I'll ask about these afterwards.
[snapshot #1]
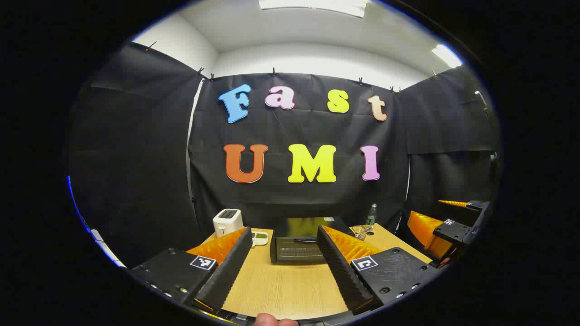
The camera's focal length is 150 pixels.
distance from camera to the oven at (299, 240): 0.442 meters
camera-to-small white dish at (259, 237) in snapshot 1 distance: 0.681 meters
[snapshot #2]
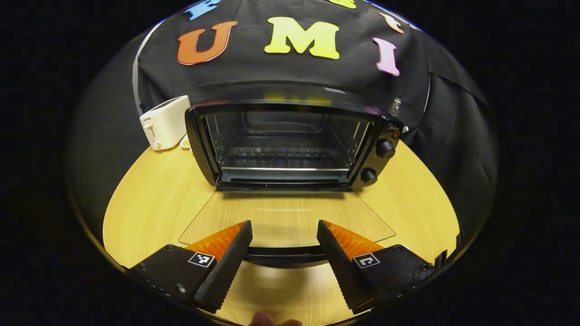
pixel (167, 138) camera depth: 0.318 meters
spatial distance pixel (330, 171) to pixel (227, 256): 0.238 meters
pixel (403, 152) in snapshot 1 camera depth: 0.897 meters
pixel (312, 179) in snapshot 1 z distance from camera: 0.938 meters
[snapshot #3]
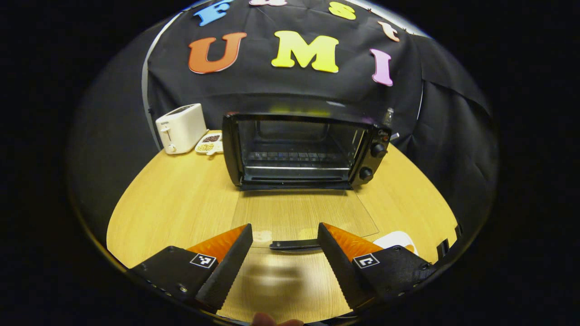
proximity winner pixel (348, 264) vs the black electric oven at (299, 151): pixel (348, 264)
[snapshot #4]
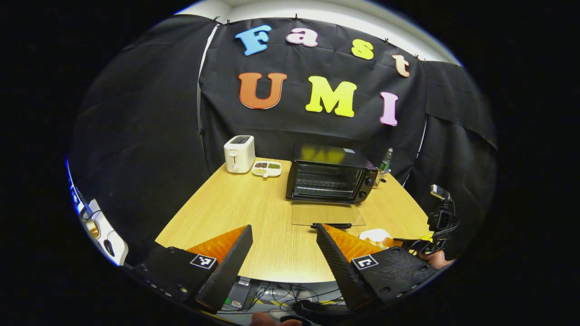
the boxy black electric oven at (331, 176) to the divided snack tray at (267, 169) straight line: 0.315 meters
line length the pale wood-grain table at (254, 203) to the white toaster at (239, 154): 0.262 meters
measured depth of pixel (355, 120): 0.840 meters
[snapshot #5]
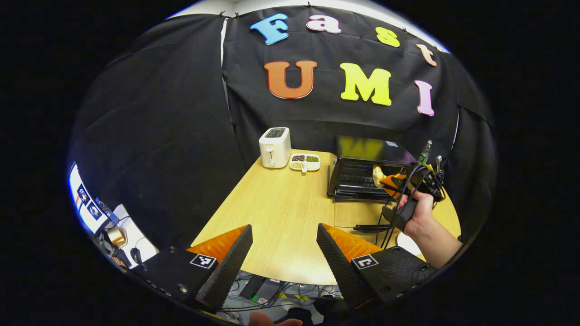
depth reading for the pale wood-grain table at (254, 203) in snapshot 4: 0.497 meters
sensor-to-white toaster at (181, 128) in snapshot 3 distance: 0.346 meters
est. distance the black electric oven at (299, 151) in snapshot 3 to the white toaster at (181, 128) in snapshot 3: 0.377 meters
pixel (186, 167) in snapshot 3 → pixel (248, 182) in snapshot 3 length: 0.223 meters
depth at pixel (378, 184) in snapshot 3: 0.340 meters
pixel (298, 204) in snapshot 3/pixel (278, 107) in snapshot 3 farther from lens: pixel (298, 204) in snapshot 3
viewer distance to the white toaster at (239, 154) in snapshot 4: 0.615 meters
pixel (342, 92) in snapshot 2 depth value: 0.266 meters
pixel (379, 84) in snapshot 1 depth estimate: 0.974 meters
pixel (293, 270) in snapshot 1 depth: 0.434 meters
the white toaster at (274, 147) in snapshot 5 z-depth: 0.598 meters
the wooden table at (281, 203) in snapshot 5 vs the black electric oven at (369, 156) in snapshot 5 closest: the black electric oven
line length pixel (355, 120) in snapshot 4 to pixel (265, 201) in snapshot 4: 0.787 meters
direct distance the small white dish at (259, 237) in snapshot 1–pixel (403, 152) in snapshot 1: 1.240 meters
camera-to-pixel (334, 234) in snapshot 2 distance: 0.115 meters
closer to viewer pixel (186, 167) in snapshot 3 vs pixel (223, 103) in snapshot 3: pixel (186, 167) in snapshot 3
